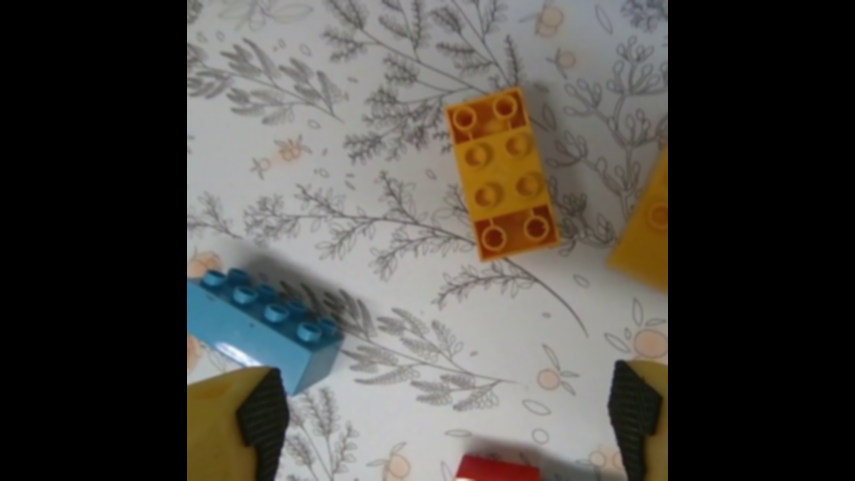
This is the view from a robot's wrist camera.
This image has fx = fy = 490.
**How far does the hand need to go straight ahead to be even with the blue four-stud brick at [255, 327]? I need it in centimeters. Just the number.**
8.4

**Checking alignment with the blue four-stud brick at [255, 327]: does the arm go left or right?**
left

